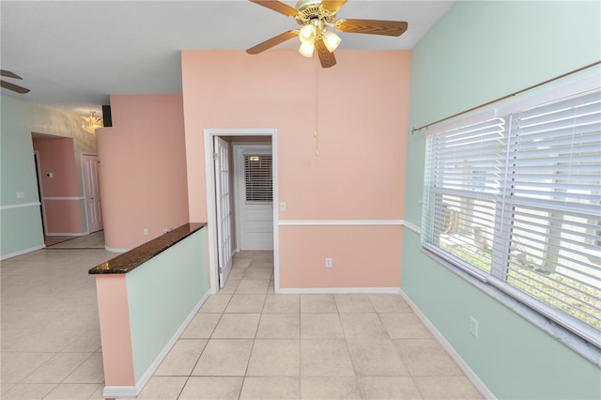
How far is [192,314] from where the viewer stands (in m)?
2.45

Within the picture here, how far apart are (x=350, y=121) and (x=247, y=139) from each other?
212 centimetres

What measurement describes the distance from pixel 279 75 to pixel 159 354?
114 inches

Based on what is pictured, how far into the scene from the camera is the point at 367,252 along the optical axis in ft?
9.53

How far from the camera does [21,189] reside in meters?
4.41

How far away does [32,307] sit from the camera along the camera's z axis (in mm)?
2666

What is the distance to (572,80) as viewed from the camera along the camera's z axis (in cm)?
111

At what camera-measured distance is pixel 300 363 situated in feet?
6.11

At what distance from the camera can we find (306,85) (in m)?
2.69

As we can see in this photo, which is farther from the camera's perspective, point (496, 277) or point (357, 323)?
point (357, 323)

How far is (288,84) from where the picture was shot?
269 cm

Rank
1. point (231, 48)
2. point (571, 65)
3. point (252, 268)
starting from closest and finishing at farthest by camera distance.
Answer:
point (571, 65) < point (231, 48) < point (252, 268)

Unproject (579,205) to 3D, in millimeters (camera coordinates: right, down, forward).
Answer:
(1300, 24, 1091)

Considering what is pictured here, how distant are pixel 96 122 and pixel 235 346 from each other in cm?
551

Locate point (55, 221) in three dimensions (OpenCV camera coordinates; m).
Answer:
(-5.75, 0.50, 5.51)

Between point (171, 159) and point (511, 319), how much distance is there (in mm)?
4812

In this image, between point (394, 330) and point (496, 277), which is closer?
point (496, 277)

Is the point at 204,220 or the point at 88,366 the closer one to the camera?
the point at 88,366

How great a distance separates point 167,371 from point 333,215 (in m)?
2.10

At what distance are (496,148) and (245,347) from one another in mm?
2451

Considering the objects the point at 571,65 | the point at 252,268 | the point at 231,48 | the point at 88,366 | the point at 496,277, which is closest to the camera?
the point at 571,65

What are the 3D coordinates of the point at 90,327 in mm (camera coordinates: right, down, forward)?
(-2087, 1266, 2332)

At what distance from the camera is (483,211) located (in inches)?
65.1
